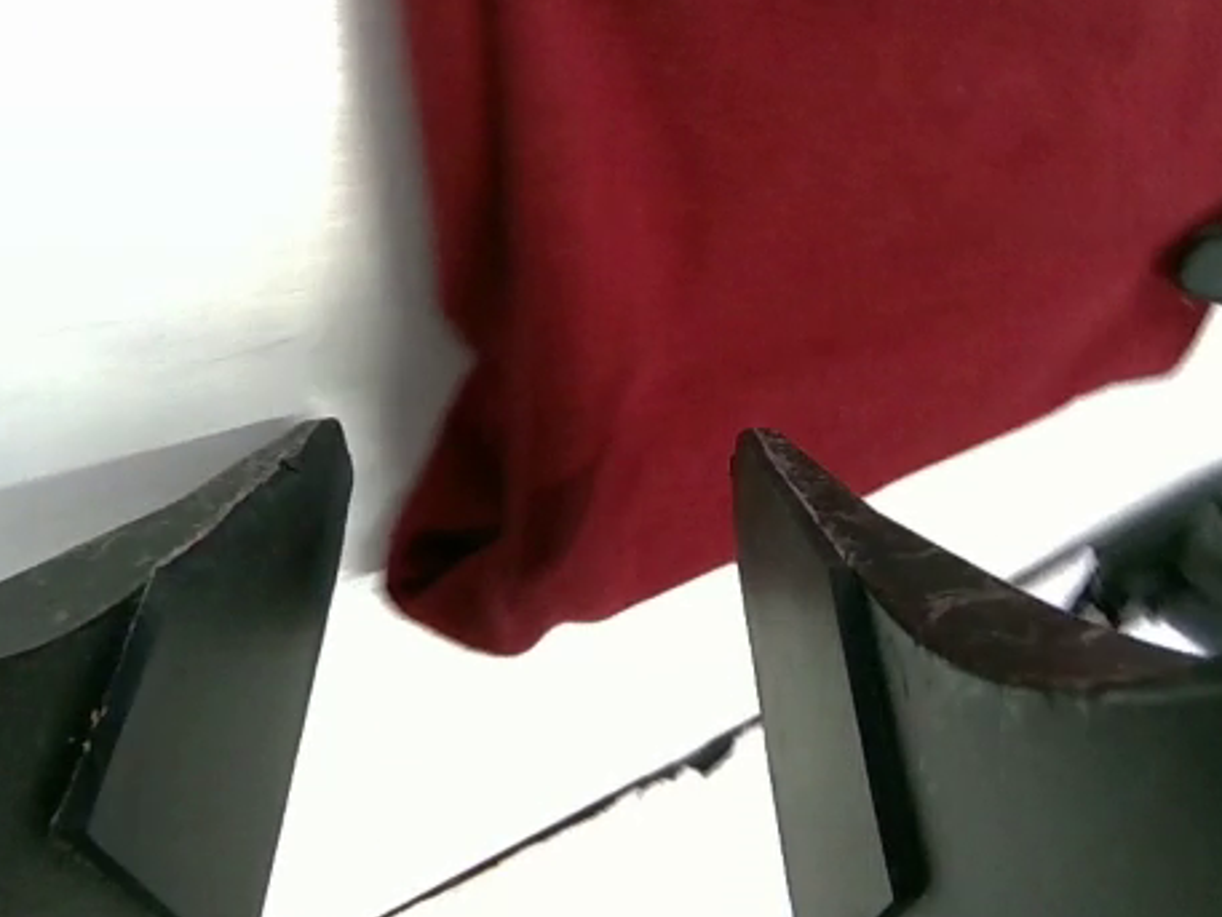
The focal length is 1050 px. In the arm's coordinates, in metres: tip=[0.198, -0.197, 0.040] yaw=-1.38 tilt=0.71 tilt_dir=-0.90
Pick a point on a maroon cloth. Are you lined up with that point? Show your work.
Maroon cloth: at (857, 14)
Where the gripper would land if lowered straight down: (478, 398)
Gap right in the image ~ 0.064 m
Gap up in the image ~ 0.050 m
Image right, in the arm's axes = (cos(yaw), sin(yaw)) = (cos(-1.38), sin(-1.38)) = (0.190, -0.982)
Image up, in the arm's axes = (-sin(yaw), cos(yaw)) = (0.982, 0.190)
Move = gap right * image right + gap up * image up = 0.064 * (0.190, -0.982) + 0.050 * (0.982, 0.190) = (0.061, -0.053) m
Goal = tip + move = (0.198, -0.197) + (0.061, -0.053) = (0.259, -0.250) m
Length of the move = sqrt(0.061**2 + (-0.053)**2) = 0.081 m
Lined up (within 0.02 m)? 0.081 >= 0.02, so no
